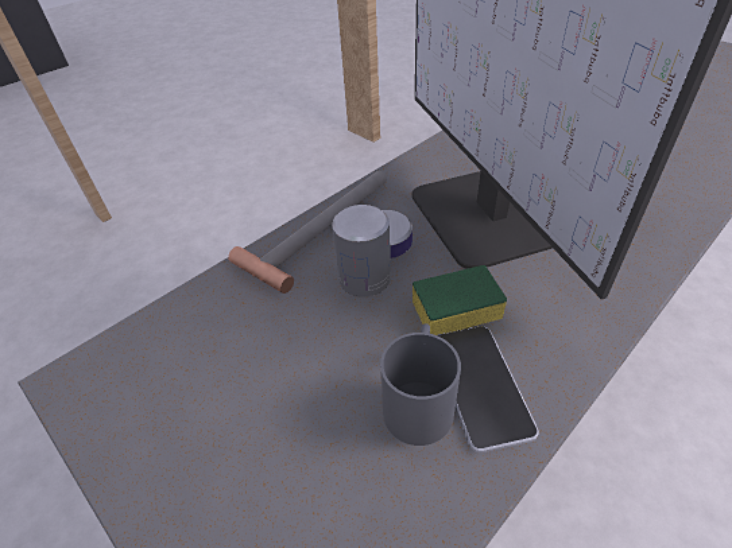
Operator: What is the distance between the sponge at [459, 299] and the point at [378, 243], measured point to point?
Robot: Roughly 126 mm
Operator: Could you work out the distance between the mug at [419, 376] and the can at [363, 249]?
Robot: Roughly 172 mm
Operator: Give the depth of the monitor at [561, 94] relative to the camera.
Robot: Roughly 527 mm
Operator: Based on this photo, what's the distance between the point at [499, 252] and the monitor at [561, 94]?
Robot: Roughly 254 mm
